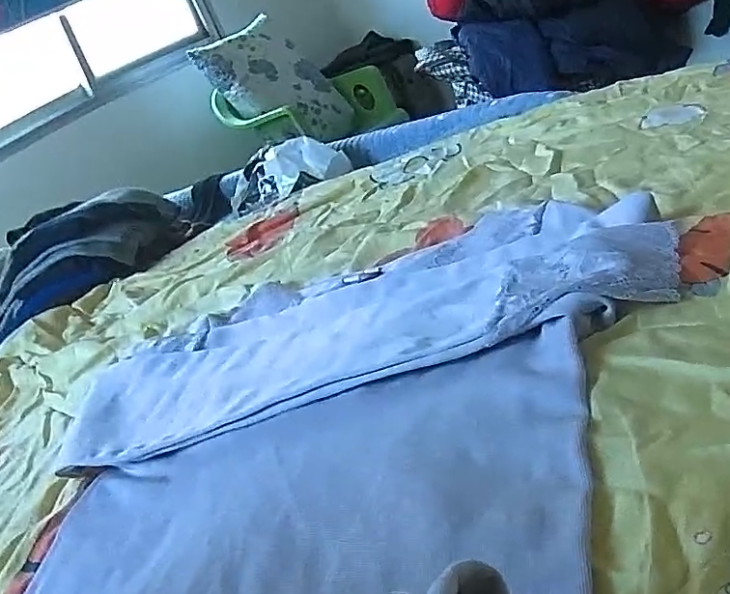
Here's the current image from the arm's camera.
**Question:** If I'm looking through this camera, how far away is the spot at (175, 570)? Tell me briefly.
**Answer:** From the lens, the spot at (175, 570) is about 28.7 centimetres away.

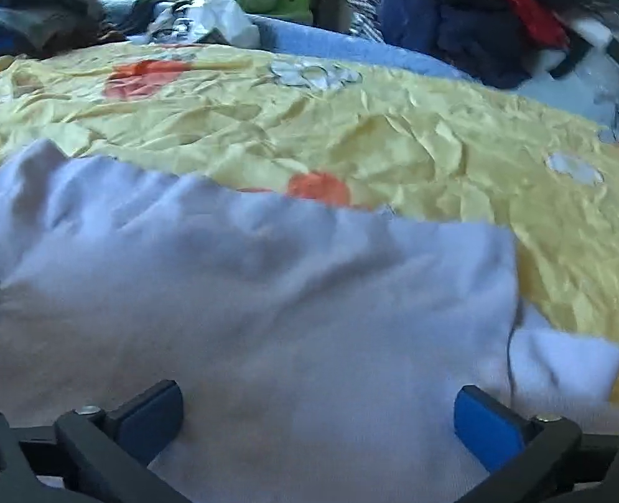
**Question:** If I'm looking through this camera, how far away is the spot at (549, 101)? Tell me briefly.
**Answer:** From the lens, the spot at (549, 101) is about 125.2 centimetres away.

